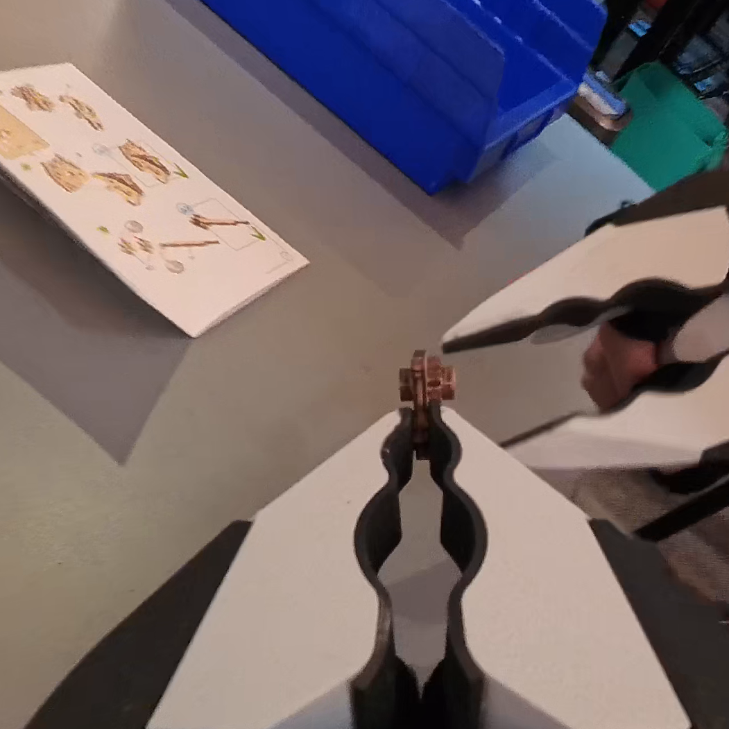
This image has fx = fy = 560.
The spot at 702,218 sits 0.176 meters from the camera.
The distance from the camera to the spot at 454,279 is 0.376 meters.
The straight-line distance between the spot at 454,279 and the spot at 457,229 is 0.055 meters.
Relative to the camera, the spot at 457,229 sits at a depth of 0.414 meters.
